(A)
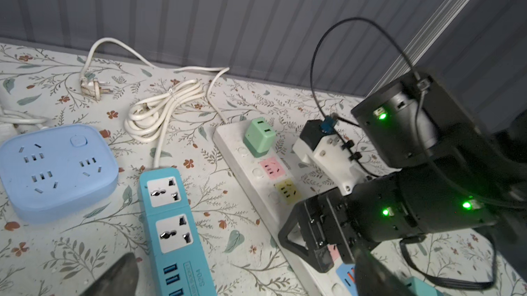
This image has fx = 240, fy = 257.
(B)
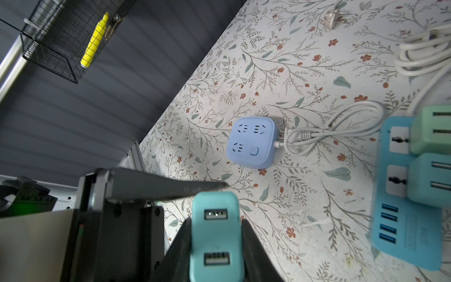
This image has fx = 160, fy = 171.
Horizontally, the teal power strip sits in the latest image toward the right.
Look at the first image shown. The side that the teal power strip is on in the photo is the left.
